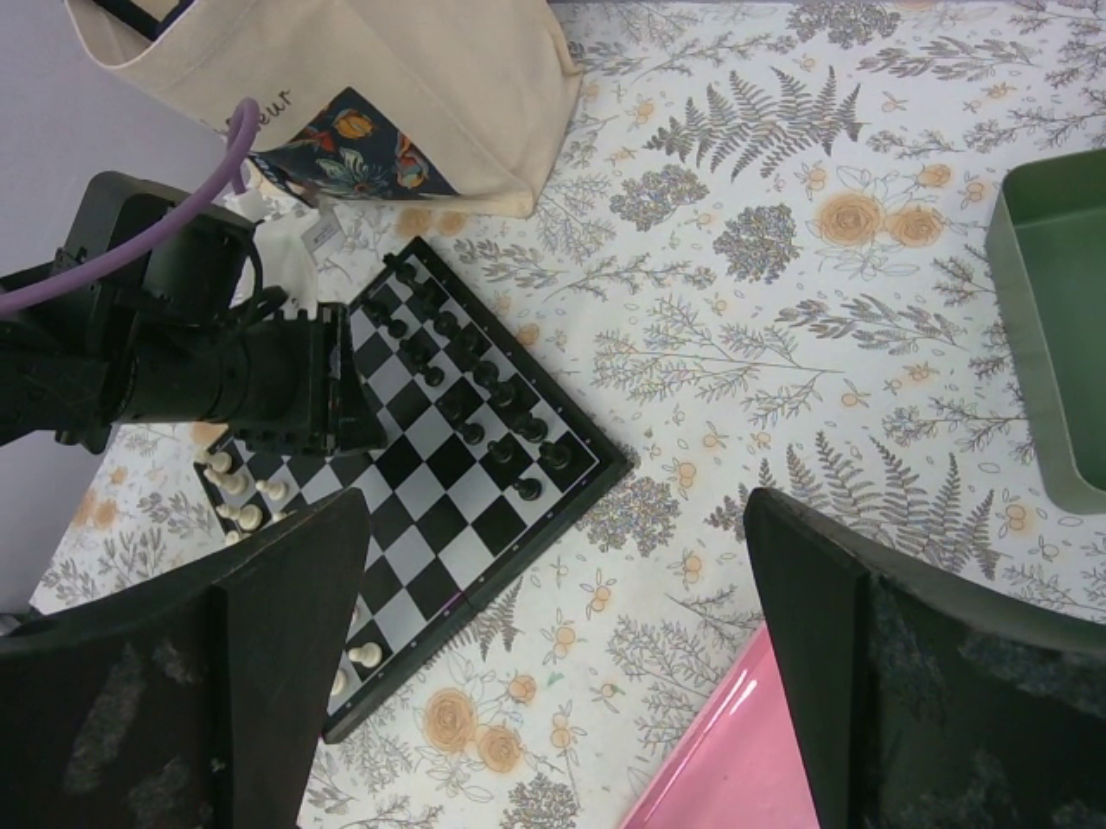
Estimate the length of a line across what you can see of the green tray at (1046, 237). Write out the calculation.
Real size ~ 17.7 cm
Edges: (1046, 161), (1046, 489)
Apparent size = 489 - 161 = 328 px
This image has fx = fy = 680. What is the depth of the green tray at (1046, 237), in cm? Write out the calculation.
Depth = focal length * real size / apparent size = 680 * 17.7 / 328 = 36.7 cm
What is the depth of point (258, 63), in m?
0.41
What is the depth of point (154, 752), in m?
0.07
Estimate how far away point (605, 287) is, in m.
0.50
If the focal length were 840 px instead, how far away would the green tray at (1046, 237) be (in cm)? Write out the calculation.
Depth = focal length * real size / apparent size = 840 * 17.7 / 328 = 45.3 cm
